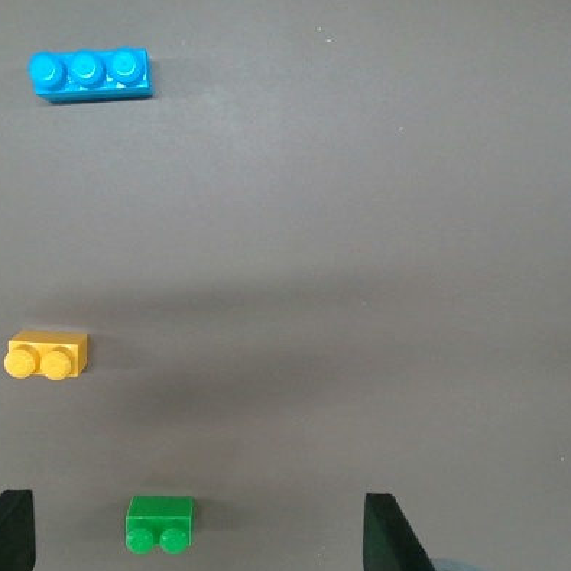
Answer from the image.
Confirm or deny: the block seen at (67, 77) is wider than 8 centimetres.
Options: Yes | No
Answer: No
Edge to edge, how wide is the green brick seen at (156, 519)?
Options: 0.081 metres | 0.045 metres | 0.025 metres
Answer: 0.045 metres
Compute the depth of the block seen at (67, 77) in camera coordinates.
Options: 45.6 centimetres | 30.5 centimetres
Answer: 45.6 centimetres
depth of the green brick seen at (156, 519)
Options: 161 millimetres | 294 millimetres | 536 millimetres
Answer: 536 millimetres
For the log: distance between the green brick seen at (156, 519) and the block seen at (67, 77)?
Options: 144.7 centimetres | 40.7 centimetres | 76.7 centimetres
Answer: 40.7 centimetres
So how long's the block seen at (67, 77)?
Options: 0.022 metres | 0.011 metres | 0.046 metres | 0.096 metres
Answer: 0.096 metres
